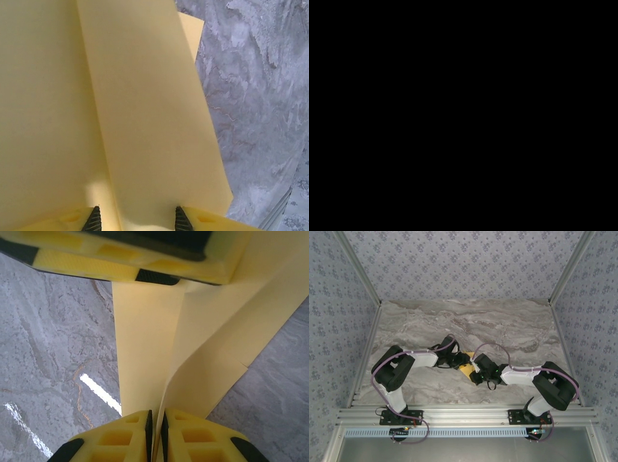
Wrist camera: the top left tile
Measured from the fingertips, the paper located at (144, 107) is 0.046 m away.
